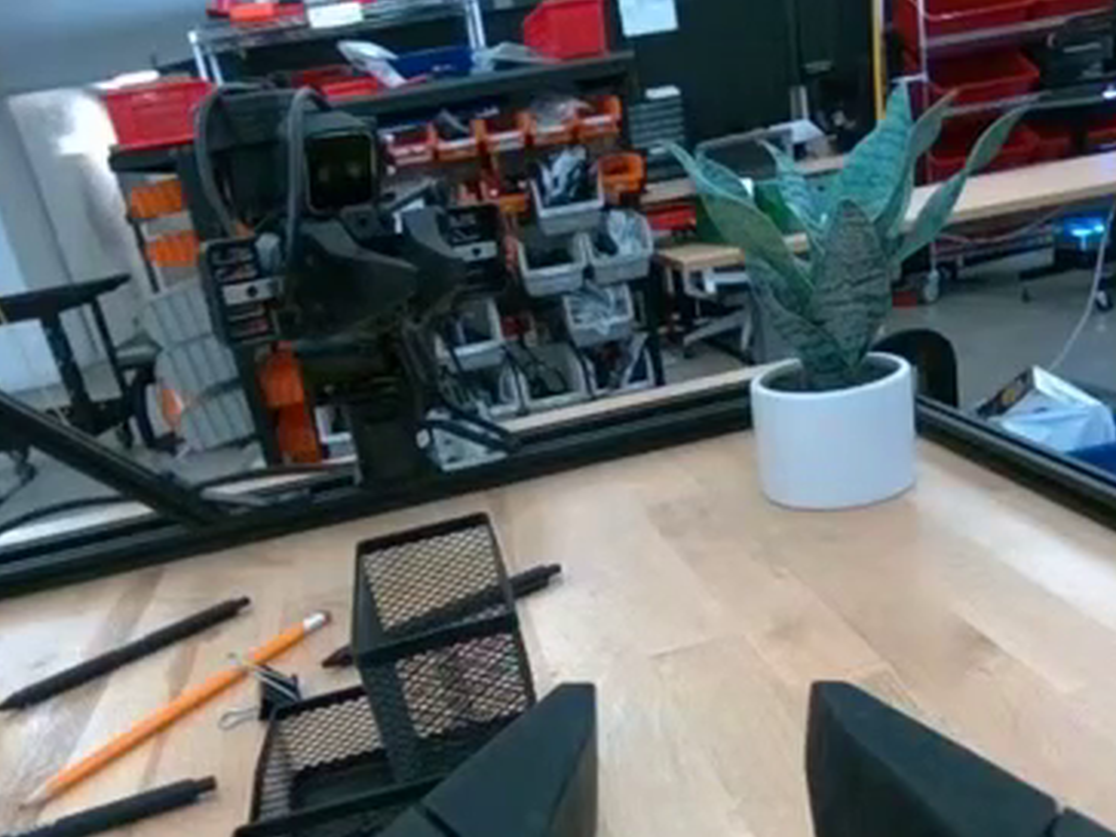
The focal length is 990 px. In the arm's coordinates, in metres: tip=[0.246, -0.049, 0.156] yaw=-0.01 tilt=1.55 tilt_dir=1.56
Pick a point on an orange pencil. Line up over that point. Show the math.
Orange pencil: pixel (78, 774)
Where the gripper would land: below the picture
Error right in the picture ≈ -0.286 m
Error up in the picture ≈ 0.294 m
Picture right, in the arm's axes = (cos(yaw), sin(yaw)) = (cos(-0.01), sin(-0.01)) = (1.000, -0.010)
Picture up, in the arm's axes = (-sin(yaw), cos(yaw)) = (0.010, 1.000)
Move = error right × picture right + error up × picture up = -0.286 × (1.000, -0.010) + 0.294 × (0.010, 1.000) = (-0.283, 0.297) m
New position = tip + move = (0.246, -0.049) + (-0.283, 0.297) = (-0.037, 0.248) m
Distance to move = √((-0.283)² + 0.297²) = 0.410 m
Lined up to begin with (within 0.02 m)? 0.410 ≥ 0.02, so no
